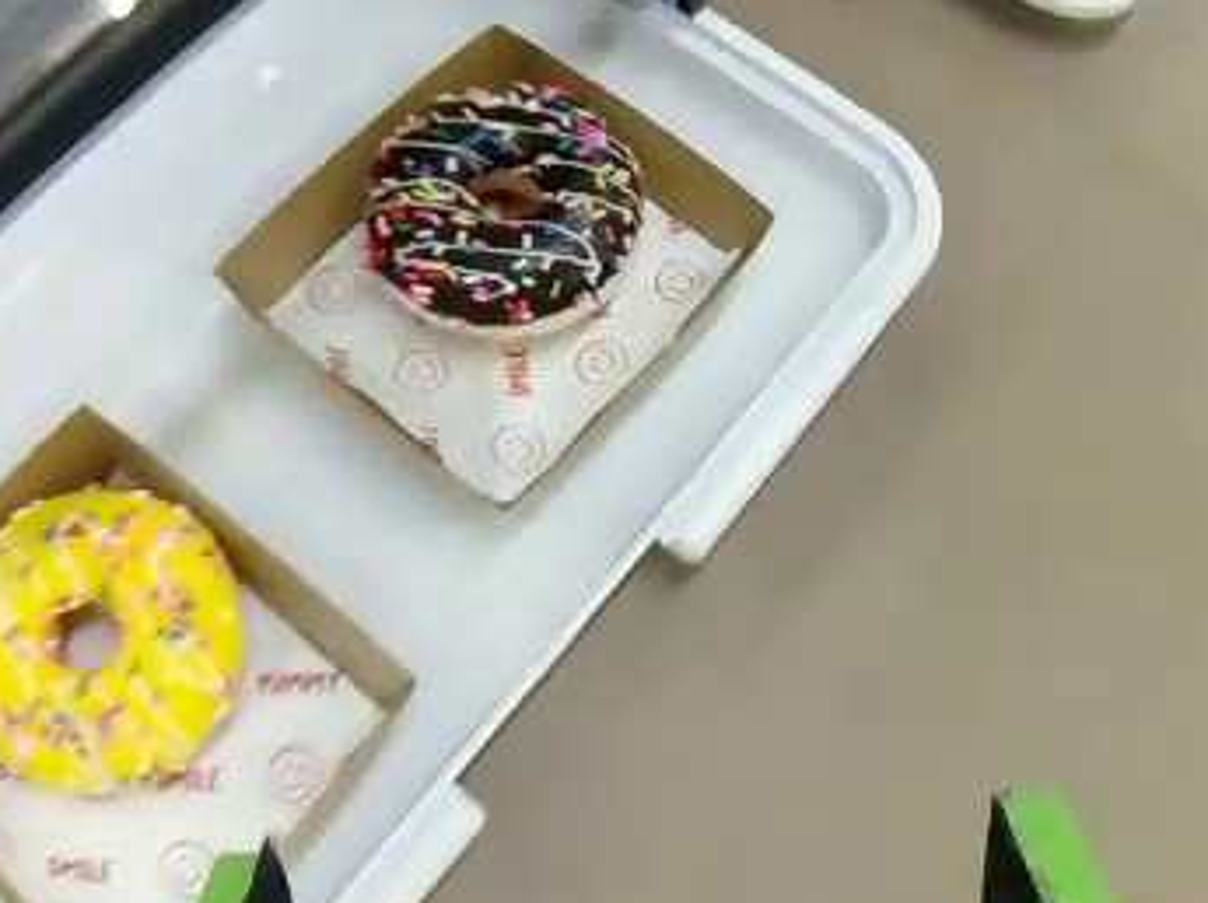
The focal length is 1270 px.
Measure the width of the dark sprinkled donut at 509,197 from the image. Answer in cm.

9.0 cm.

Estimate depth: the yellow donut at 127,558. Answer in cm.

35.8 cm.

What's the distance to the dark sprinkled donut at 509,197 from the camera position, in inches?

16.1 in.

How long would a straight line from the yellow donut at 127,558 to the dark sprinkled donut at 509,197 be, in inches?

6.6 in.

